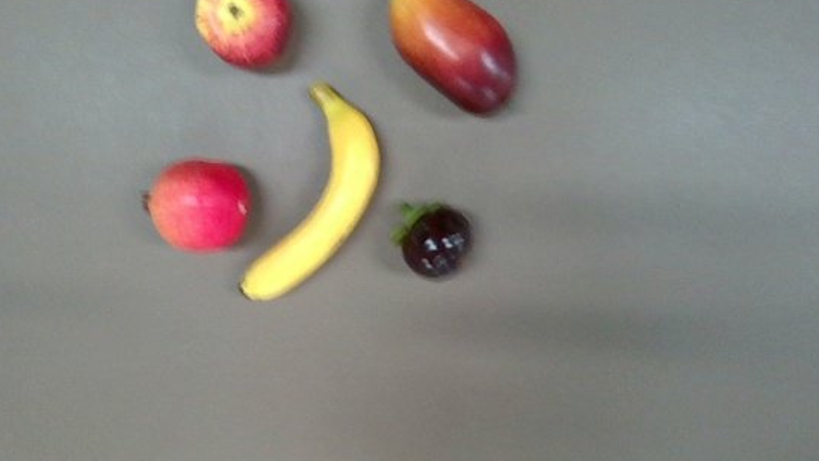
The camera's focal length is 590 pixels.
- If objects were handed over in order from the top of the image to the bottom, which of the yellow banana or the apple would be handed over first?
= the apple
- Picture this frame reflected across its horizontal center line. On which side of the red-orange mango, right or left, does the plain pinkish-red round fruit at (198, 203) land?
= left
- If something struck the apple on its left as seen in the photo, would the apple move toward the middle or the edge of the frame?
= the middle
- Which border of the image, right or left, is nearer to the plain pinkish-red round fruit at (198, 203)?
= left
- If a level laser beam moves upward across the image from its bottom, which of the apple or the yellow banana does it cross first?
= the yellow banana
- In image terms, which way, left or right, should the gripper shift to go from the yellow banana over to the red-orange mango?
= right
